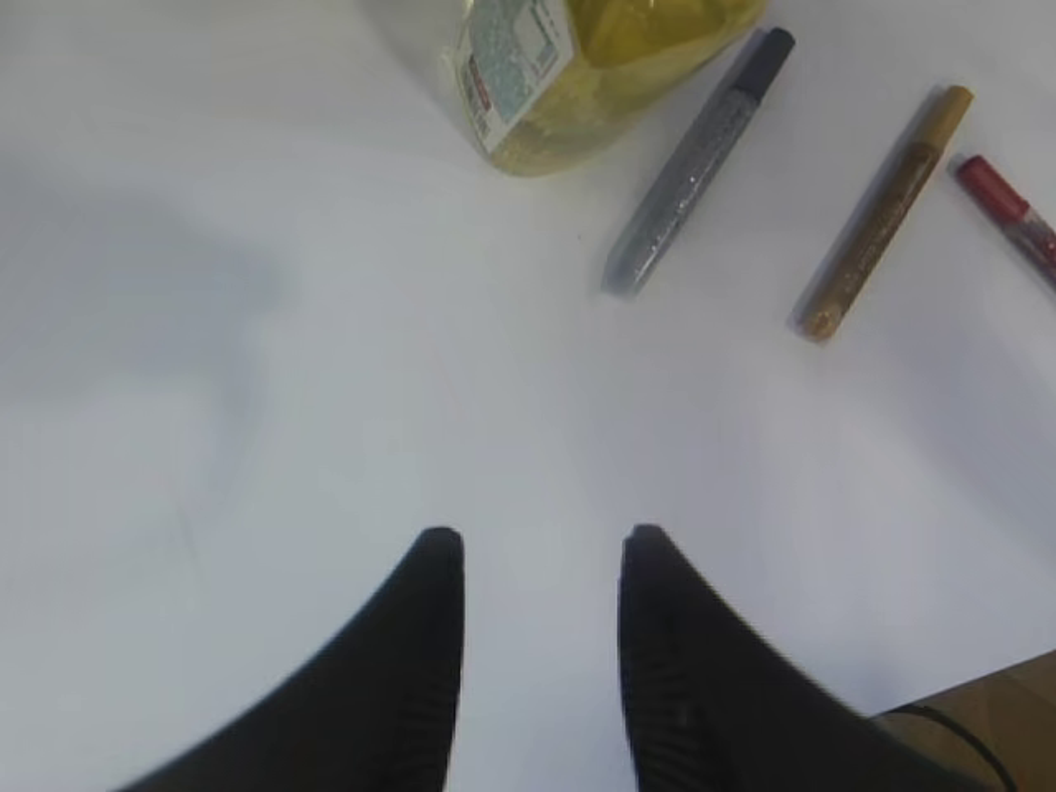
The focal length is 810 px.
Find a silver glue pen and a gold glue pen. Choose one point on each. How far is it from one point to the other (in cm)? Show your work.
Silver glue pen: pixel (720, 124), depth ≈ 33.1 cm
Gold glue pen: pixel (878, 226), depth ≈ 34.8 cm
Offset across the image ≈ 8.1 cm
Depth offset = 34.8 - 33.1 = 1.7 cm
Distance = √(offset across the image² + depth offset²) = √(8.1² + 1.7²) = 8.3 cm
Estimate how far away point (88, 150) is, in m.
0.283
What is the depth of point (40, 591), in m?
0.279
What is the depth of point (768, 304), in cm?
34.4
